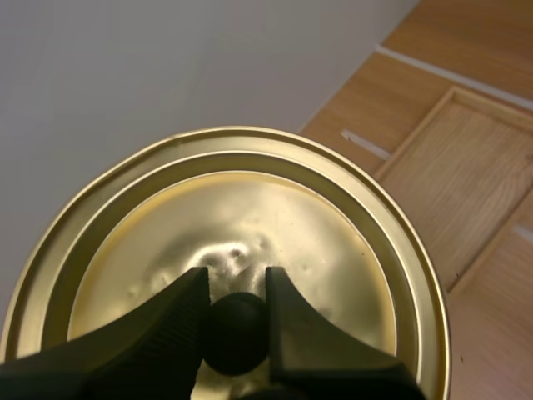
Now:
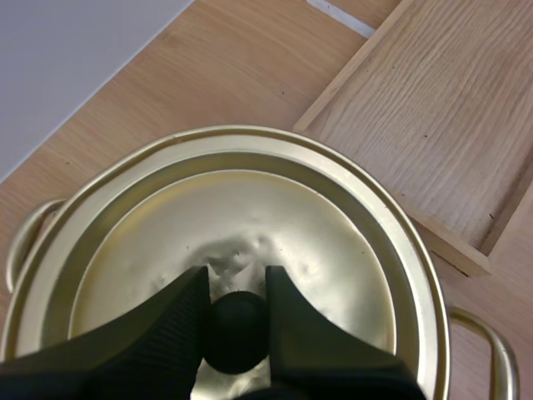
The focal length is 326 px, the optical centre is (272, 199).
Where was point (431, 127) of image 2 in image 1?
[422, 218]
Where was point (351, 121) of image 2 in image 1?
hidden
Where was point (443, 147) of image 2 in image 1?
[429, 231]
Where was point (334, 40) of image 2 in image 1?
[366, 164]
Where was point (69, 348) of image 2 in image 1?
on the gripper
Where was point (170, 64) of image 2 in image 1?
hidden
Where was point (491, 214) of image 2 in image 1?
[458, 274]
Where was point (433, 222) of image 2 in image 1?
hidden
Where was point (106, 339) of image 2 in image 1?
on the gripper
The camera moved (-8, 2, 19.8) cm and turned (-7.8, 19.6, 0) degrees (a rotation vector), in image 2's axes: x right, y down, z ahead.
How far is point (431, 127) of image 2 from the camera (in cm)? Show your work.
In image 1: (422, 218)
Lens distortion: small
Corrected for the turn = (422, 218) rotated by (7.8, -19.6, 0) degrees = (301, 173)
Parallax in x = 301 - 431 = -130 px
Pixels from centre = 301 - 272 = 29 px
Depth = (focal length * move right - pixels from centre * move ahead) / parallax = (326 * (-8) - 29 * 19.8) / (-130) = (-2608 - 574.2) / (-130) = -3182.2 / (-130) = 24.5 cm
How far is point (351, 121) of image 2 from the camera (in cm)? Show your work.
In image 1: hidden, so can't triangulate
Depth ≈ 24.4 cm
